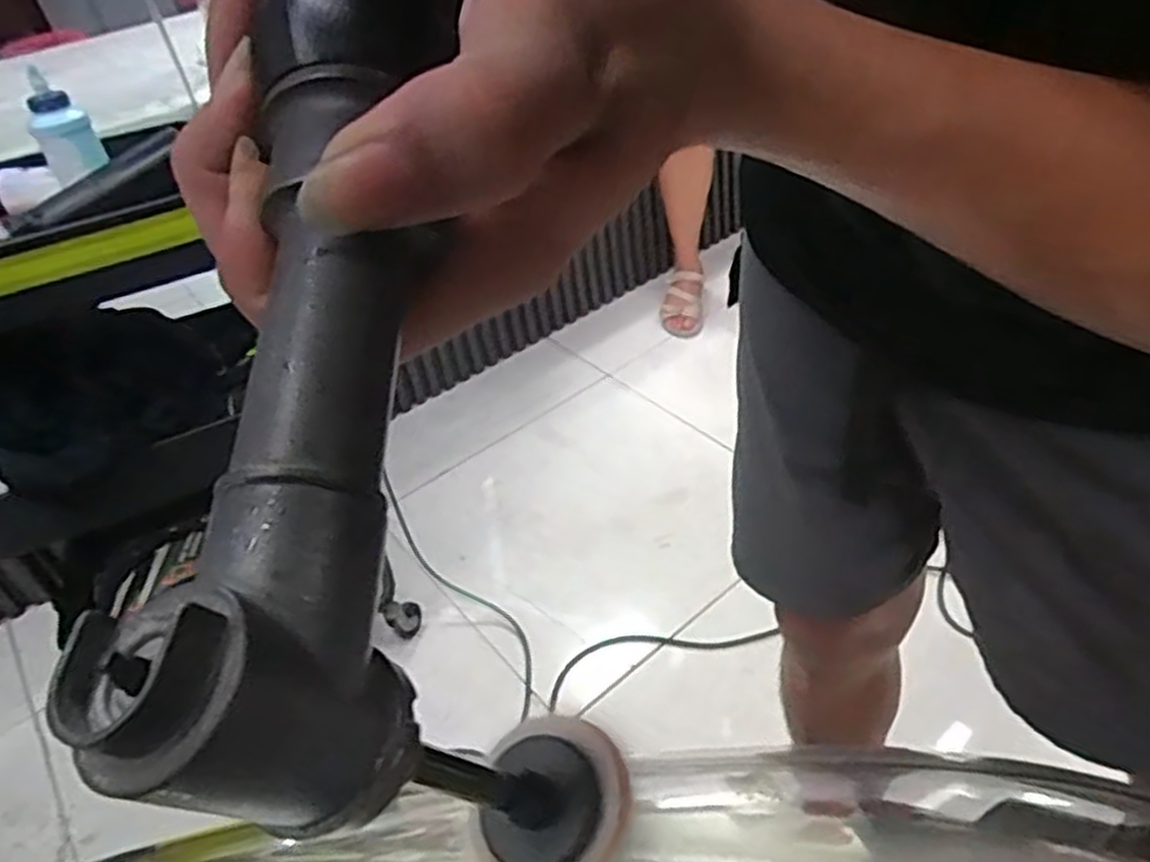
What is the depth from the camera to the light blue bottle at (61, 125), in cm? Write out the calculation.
Edge pixels: (27, 65), (87, 176)
True span parallel to the image plane ≈ 14.0 cm
Span in the image = √((87 - 27)² + (176 - 65)²) = 126 px
Focal length ≈ 790 px
Depth = focal length × true span / span in the image = 790 × 14.0 / 126 = 87.8 cm
